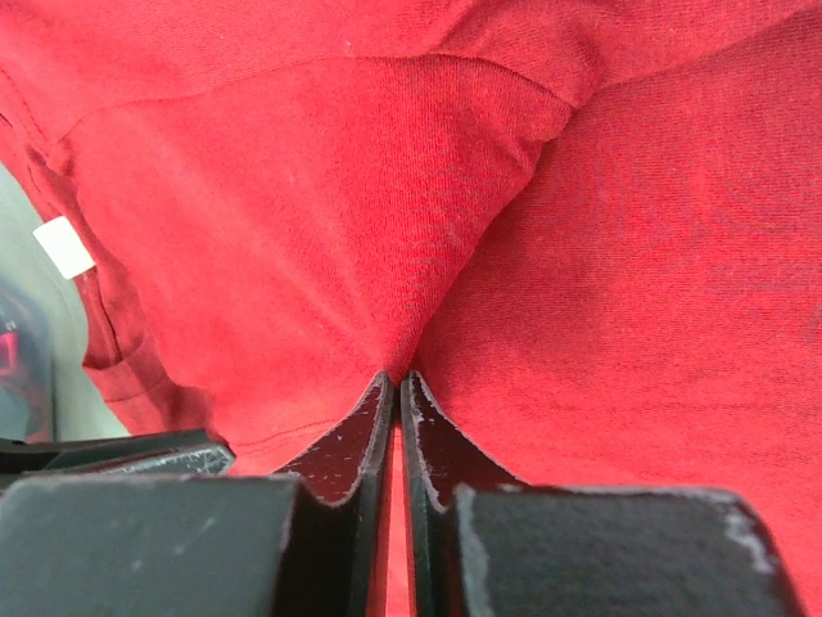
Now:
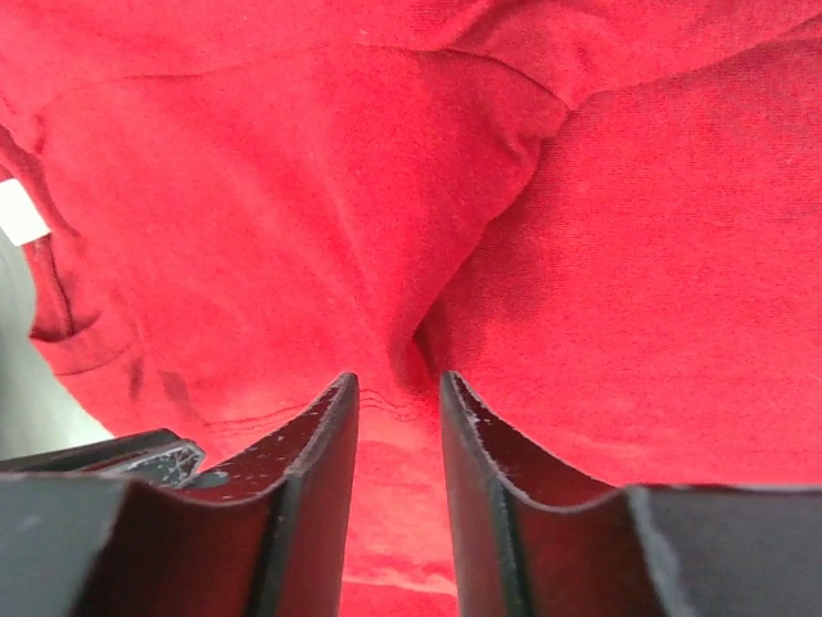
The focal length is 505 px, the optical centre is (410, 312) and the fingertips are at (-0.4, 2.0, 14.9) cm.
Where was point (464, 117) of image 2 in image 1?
[457, 126]
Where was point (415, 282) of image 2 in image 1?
[412, 305]
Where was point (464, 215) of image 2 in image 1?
[460, 231]
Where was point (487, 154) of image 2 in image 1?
[483, 164]
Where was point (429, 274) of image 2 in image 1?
[425, 296]
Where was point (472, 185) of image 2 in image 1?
[467, 199]
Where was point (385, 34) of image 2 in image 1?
[370, 43]
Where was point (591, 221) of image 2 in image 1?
[615, 230]
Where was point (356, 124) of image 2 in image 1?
[345, 142]
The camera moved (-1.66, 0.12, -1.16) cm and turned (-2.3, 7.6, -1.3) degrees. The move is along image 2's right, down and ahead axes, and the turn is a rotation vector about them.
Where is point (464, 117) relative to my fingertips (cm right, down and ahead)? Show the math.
Same point in image 1: (457, 126)
Lens distortion: small
Corrected for the turn = (457, 126) rotated by (2.3, -7.6, 1.3) degrees = (395, 104)
Parallax in x = 395 - 464 = -69 px
Pixels from centre = 395 - 410 = -15 px
Depth = (focal length * move right - pixels from centre * move ahead) / parallax = (505 * (-1.66) - (-15) * (-1.16)) / (-69) = (-838.3 - 17.4) / (-69) = -855.7 / (-69) = 12.4 cm
Right of the camera = (x - centre x) * depth / focal length = (464 - 410) * 12.4 / 505 = 1.3 cm
Down from the camera = (y - centre y) * depth / focal length = (117 - 312) * 12.4 / 505 = -4.8 cm
From the fingertips = (right, down, depth) - fingertips = (1.3, -4.8, 12.4) - (-0.4, 2.0, 14.9) = (1.7, -6.8, -2.5) cm
Between the fingers? no
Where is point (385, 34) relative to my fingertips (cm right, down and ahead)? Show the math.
Same point in image 1: (370, 43)
Lens distortion: small
Corrected for the turn = (370, 43) rotated by (2.3, -7.6, 1.3) degrees = (306, 9)
Parallax in x = 306 - 385 = -79 px
Pixels from centre = 306 - 410 = -104 px
Depth = (focal length * move right - pixels from centre * move ahead) / parallax = (505 * (-1.66) - (-104) * (-1.16)) / (-79) = (-838.3 - 120.64) / (-79) = -958.94 / (-79) = 12.1 cm
Right of the camera = (x - centre x) * depth / focal length = (385 - 410) * 12.1 / 505 = -0.6 cm
Down from the camera = (y - centre y) * depth / focal length = (34 - 312) * 12.1 / 505 = -6.7 cm
From the fingertips = (right, down, depth) - fingertips = (-0.6, -6.7, 12.1) - (-0.4, 2.0, 14.9) = (-0.2, -8.7, -2.8) cm
Between the fingers? no
